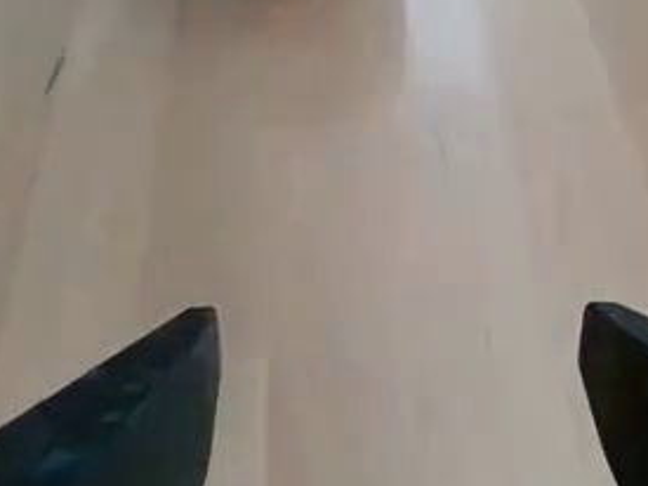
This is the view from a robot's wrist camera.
The point at (10, 175) appears at a camera distance of 310 millimetres.
The range offset of the point at (5, 397) beyond the point at (17, 465) is 190 millimetres.
Seen from the camera, the point at (29, 102) lies at a depth of 334 millimetres.
Along the camera's viewing axis, the point at (74, 149) is 316 millimetres out.
Looking through the camera, the point at (538, 107) is about 308 millimetres away.
Seen from the camera, the point at (38, 62) lies at a depth of 350 millimetres.
Taking depth into account, the point at (17, 465) and the point at (29, 102) are 300 millimetres apart.
